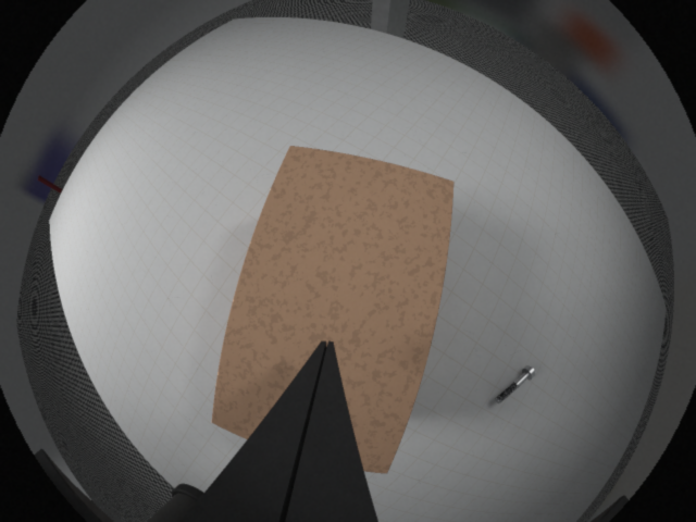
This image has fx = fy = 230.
Can you tell if the bolt at pixel (x=525, y=374) is more than 0.13 m away from the camera?
=> Yes
Looking at this photo, what's the depth of the box at pixel (x=343, y=286)?
=> Maybe 0.130 m.
the depth at point (x=189, y=393)?
=> The camera is 0.200 m from point (x=189, y=393).
camera to point (x=486, y=200) longer than camera to point (x=182, y=355)?
=> Yes
Depth to point (x=507, y=281), please.
=> 0.228 m.
How far into the scene is point (x=257, y=356), counting from the camera?
=> Its depth is about 0.121 m.
depth of point (x=247, y=241)
=> That's 0.239 m.
